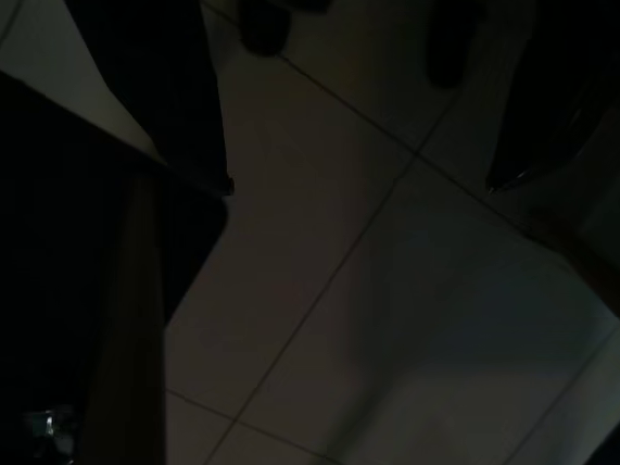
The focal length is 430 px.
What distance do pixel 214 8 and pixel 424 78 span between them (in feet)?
1.042

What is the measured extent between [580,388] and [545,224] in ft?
1.305

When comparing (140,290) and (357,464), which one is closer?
(140,290)

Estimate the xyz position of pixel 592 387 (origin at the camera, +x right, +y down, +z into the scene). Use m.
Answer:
(0.587, 0.322, 0.862)

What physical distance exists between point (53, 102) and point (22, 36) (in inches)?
3.56

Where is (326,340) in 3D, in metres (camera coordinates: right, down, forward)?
(0.031, 0.201, 0.799)

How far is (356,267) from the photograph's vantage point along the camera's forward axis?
754 mm

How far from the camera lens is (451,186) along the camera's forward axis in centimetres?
71.3

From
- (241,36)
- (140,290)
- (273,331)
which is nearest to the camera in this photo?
(140,290)

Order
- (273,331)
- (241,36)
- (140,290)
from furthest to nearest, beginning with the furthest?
(273,331)
(241,36)
(140,290)

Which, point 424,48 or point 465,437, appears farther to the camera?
point 465,437

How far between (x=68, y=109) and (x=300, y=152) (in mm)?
340

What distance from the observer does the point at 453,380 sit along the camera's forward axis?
2.776 ft

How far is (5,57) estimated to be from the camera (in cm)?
60.2

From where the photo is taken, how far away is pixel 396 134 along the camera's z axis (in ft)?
2.211

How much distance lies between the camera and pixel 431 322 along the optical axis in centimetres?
80.8

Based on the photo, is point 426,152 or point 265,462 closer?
point 426,152

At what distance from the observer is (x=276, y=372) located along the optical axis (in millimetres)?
807

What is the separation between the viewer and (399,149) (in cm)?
68.3

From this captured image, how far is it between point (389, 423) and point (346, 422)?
87mm

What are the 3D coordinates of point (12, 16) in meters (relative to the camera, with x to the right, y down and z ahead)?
(-0.400, -0.290, 0.590)

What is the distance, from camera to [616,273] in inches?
20.63

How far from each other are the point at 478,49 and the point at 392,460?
2.610ft
